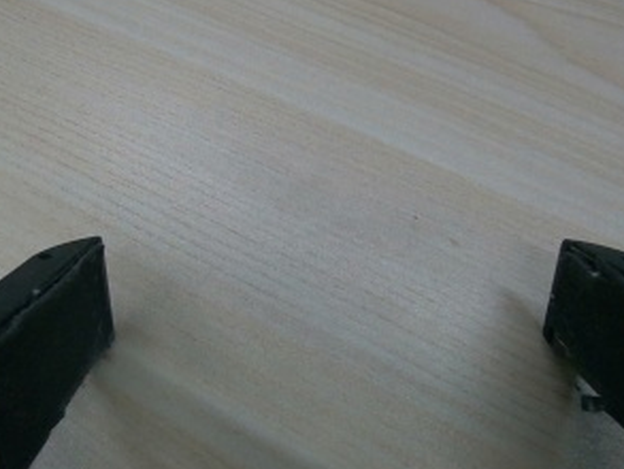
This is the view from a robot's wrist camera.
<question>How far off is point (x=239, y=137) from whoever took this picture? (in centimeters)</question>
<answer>12.1 centimeters</answer>
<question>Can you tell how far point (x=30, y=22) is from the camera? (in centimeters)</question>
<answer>13.6 centimeters</answer>
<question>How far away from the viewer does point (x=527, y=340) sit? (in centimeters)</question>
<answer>10.2 centimeters</answer>
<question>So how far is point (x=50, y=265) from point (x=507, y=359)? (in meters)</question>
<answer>0.090 meters</answer>
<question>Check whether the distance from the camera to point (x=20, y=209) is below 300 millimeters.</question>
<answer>yes</answer>
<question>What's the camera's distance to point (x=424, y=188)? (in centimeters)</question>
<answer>11.7 centimeters</answer>
